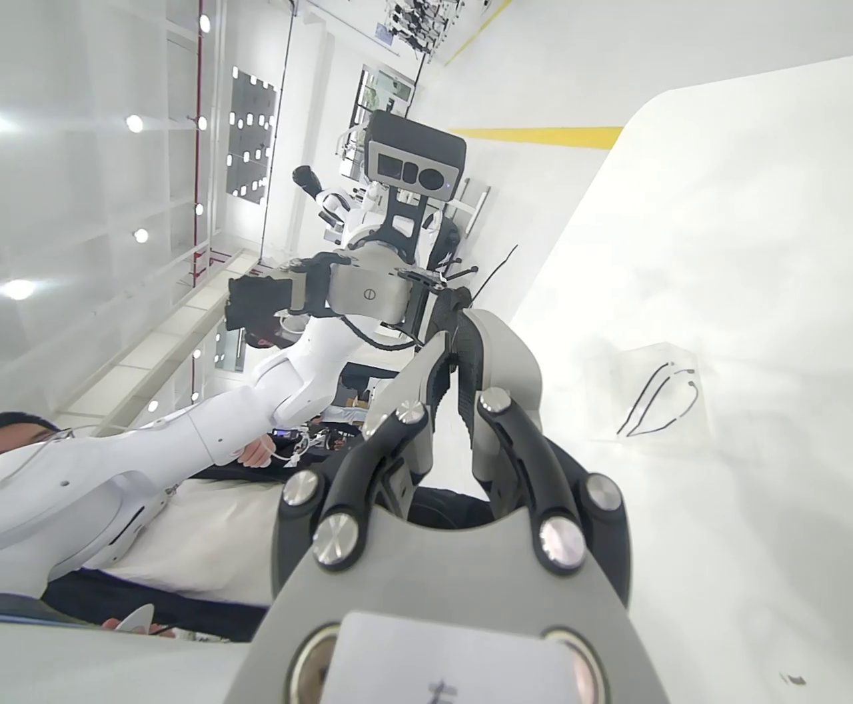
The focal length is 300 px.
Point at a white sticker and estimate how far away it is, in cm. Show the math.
Pixel: (386, 659)
Edge pixels: (332, 658), (570, 658)
Size in pixels = 570 - 332 = 238 px
True size: about 3.6 cm
Depth = focal length * true size / size in pixels = 300 * 3.6 / 238 = 4.5 cm
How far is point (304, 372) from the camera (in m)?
0.451
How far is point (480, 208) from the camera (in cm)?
265.5
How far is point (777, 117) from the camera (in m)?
0.275
